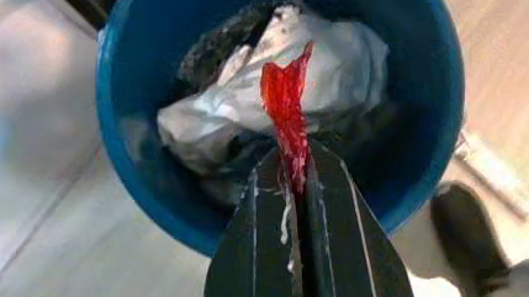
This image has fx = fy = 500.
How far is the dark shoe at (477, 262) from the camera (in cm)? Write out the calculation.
Physical span ≈ 6.3 cm
Edges: (454, 272), (502, 253)
Apparent span = sqrt((502 - 454)^2 + (272 - 253)^2) = 52 px
Depth = focal length * physical span / apparent span = 500 * 6.3 / 52 = 60.6 cm
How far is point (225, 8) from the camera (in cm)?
58.0
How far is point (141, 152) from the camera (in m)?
0.446
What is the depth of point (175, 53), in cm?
55.8
